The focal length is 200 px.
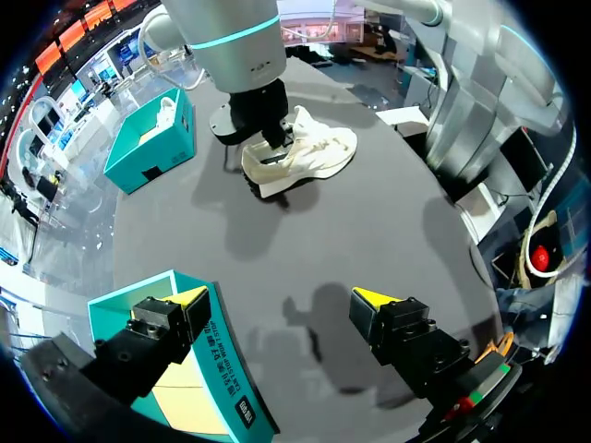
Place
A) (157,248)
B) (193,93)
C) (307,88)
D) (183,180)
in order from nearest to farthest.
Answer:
(157,248)
(183,180)
(307,88)
(193,93)

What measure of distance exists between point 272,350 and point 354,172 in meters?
0.43

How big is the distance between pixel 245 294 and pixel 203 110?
0.73 m

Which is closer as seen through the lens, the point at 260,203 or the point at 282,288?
the point at 282,288

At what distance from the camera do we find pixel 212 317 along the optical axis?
0.30 metres

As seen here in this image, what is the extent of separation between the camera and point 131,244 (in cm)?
43.3

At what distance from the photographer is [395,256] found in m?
0.36

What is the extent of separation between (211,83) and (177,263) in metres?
0.93

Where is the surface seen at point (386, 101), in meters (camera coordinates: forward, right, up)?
(1.815, 1.168, 1.444)

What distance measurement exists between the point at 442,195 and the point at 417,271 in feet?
0.76

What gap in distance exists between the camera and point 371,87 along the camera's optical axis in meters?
1.97

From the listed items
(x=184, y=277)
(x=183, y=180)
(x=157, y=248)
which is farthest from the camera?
(x=183, y=180)

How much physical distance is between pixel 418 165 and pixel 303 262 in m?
0.41

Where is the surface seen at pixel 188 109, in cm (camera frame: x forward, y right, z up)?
(60.6, -39.6, 44.1)

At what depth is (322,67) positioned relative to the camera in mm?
2301

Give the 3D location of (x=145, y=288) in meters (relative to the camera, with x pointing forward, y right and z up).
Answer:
(0.249, -0.242, -0.114)

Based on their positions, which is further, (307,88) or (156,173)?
(307,88)

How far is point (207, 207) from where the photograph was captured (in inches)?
17.79

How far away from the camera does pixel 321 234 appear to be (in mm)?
395

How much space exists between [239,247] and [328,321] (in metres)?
0.23

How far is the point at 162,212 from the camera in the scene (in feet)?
1.52

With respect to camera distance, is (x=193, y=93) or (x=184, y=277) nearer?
(x=184, y=277)

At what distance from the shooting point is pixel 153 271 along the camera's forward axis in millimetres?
393
